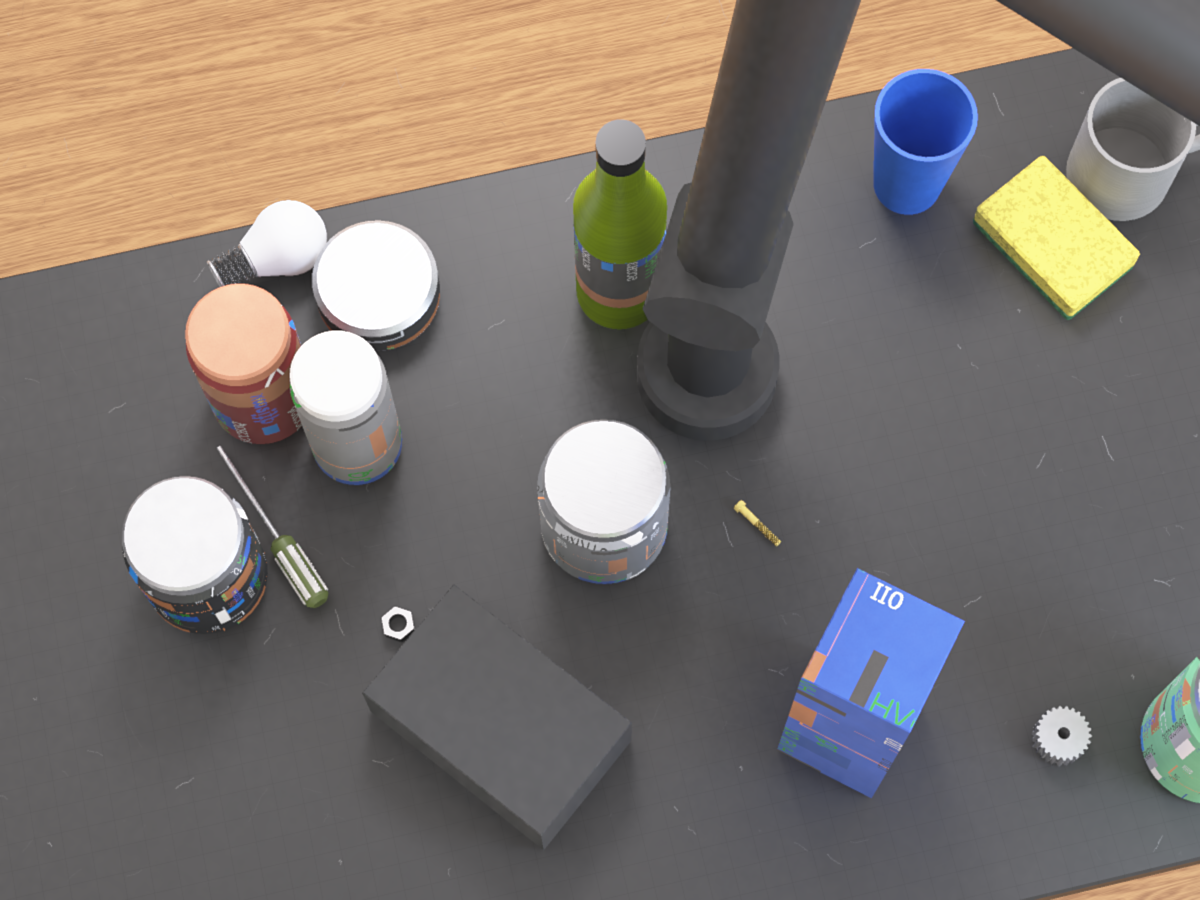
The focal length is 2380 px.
> What's the distance to the bolt @ (x=756, y=522) from the camera position (m)? Answer in JSON.
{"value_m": 1.58}
> What is the distance between the camera and the screwdriver @ (x=289, y=555) (m)? Answer in JSON.
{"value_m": 1.56}
> Which is the far one, the box @ (x=867, y=682) or the surface at (x=835, y=587)? Answer in JSON.
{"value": "surface at (x=835, y=587)"}
